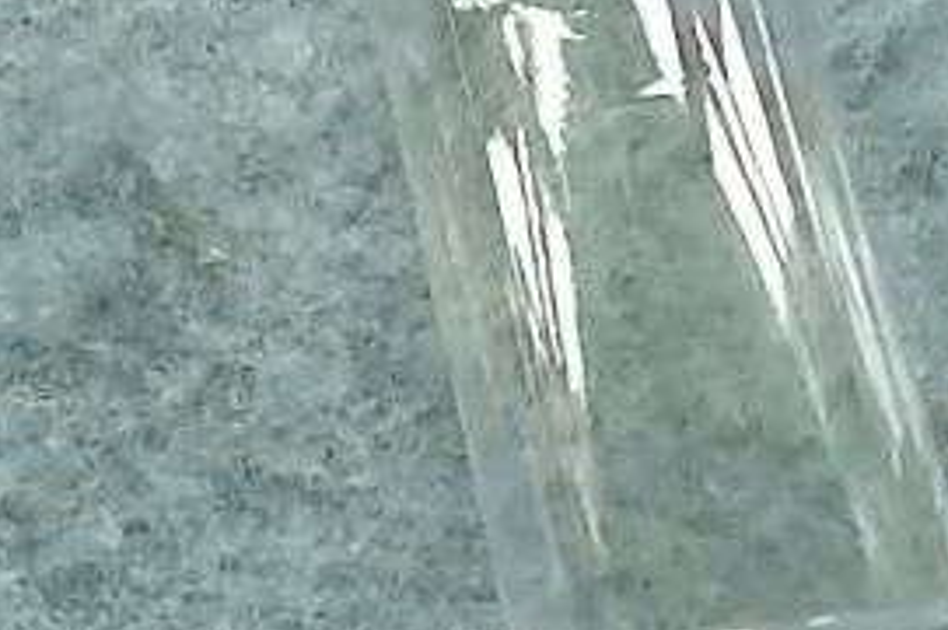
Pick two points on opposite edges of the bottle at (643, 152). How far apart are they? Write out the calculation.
Real size ≈ 4.8 cm
Edges: (416, 203), (826, 113)
Size in the image = sqrt((826 - 416)^2 + (203 - 113)^2) = 420 px
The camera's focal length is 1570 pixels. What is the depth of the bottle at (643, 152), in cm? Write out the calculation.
Depth = focal length * real size / size in the image = 1570 * 4.8 / 420 = 17.9 cm
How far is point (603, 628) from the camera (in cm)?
16.8
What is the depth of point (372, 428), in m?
0.172
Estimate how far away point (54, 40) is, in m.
0.181
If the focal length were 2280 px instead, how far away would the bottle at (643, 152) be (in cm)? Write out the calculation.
Depth = focal length * real size / size in the image = 2280 * 4.8 / 420 = 26.1 cm
